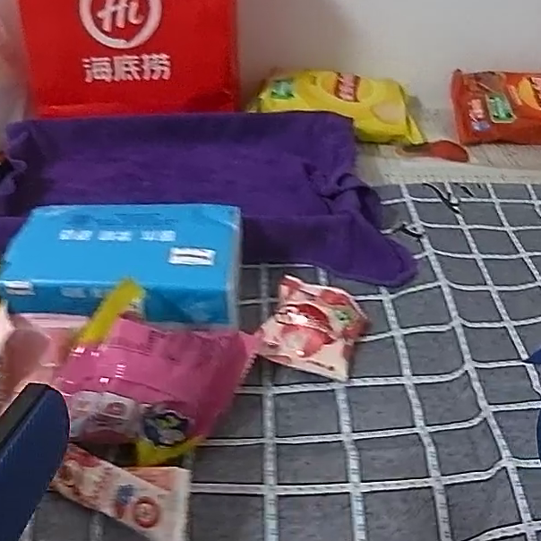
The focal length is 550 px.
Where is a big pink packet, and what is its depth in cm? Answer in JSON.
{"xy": [150, 383], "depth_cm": 25.1}
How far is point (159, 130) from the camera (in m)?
0.563
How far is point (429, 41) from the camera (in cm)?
65.7
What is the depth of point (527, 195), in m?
0.497
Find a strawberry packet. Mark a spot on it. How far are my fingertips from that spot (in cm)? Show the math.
Where the fingertips would meet: at (308, 383), depth ≈ 12.9 cm
Strawberry packet: at (312, 324), depth ≈ 34.0 cm
Forward = object depth - fingertip depth = 34.0 - 12.9 = 21.1 cm
Right of the fingertips ≈ 0.4 cm
Down from the fingertips ≈ 2.2 cm
Total distance = √(forward² + right² + down²) = √(21.1² + 0.4² + 2.2²) = 21.2 cm
